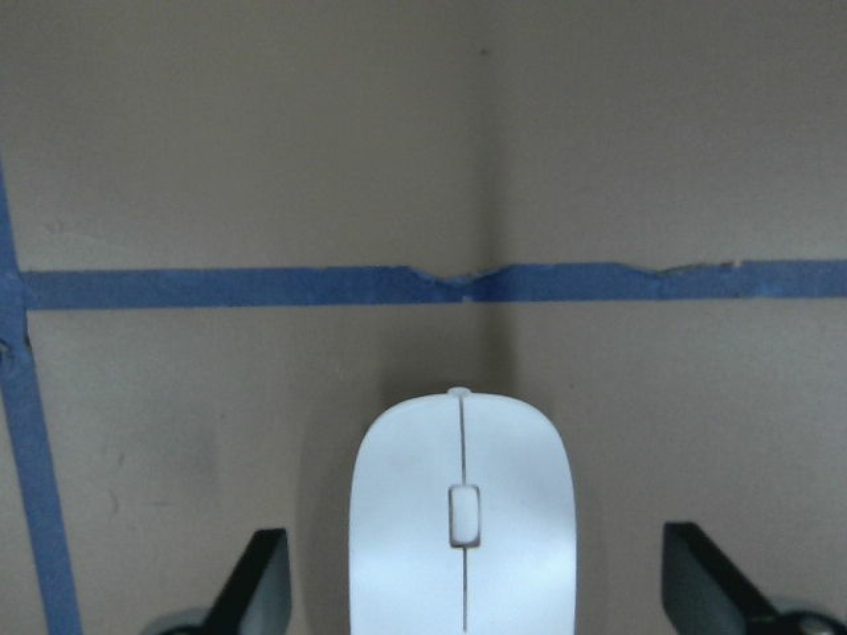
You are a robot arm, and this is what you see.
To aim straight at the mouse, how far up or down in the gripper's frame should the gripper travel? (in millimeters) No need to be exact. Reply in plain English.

In the gripper's frame, the mouse sits relative to its pointing line, up or down, at 8 mm up.

